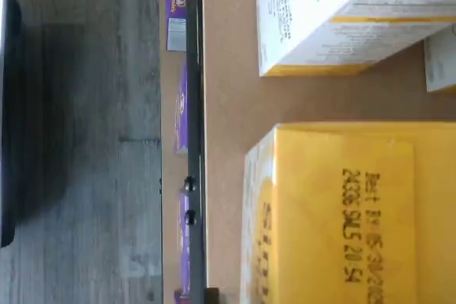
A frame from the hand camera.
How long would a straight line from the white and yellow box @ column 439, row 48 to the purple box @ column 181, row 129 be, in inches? Around 20.8 in.
